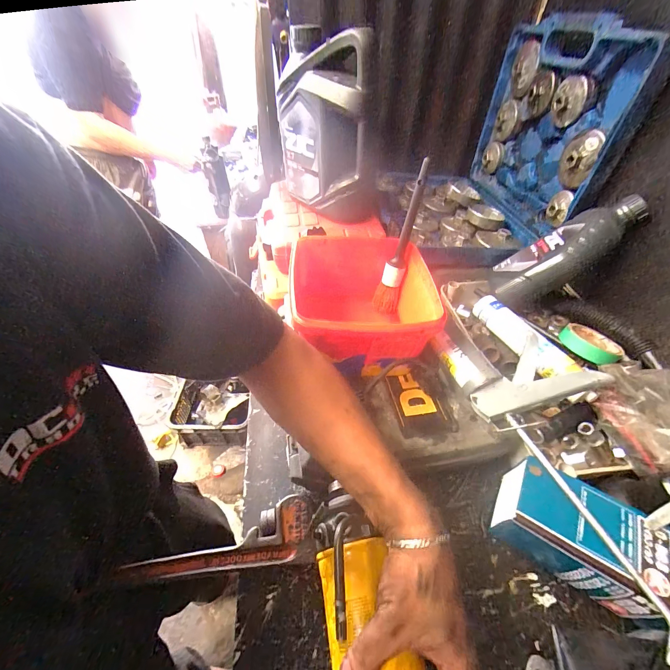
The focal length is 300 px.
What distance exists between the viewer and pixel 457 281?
0.644m

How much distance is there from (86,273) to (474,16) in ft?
2.977

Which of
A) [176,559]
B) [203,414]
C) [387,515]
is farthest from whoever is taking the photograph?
[203,414]

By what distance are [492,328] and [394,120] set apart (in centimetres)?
44.9

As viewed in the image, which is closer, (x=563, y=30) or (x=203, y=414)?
(x=563, y=30)

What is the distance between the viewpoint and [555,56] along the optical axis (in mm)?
614

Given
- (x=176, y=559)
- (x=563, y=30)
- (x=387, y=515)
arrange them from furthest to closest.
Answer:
(x=563, y=30) > (x=176, y=559) > (x=387, y=515)

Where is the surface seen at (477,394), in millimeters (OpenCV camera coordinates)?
(184, 77, 394)

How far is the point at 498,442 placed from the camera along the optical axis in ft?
1.272

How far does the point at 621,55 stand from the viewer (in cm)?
51.5

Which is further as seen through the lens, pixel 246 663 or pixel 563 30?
pixel 563 30

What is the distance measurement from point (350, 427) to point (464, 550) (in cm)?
25.4

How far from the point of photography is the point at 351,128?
564mm

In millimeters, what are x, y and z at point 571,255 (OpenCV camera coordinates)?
(388, -130, 498)

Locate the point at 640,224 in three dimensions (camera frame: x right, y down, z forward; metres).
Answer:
(0.497, -0.179, 0.494)

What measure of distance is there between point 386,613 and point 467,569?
19.7cm

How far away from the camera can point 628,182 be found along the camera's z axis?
1.656ft

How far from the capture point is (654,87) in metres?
0.449

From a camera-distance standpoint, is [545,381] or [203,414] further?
[203,414]

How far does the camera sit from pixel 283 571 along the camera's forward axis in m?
0.363

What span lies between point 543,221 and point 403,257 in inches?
15.66

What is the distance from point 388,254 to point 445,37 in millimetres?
530

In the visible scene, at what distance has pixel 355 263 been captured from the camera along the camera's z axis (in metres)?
0.492
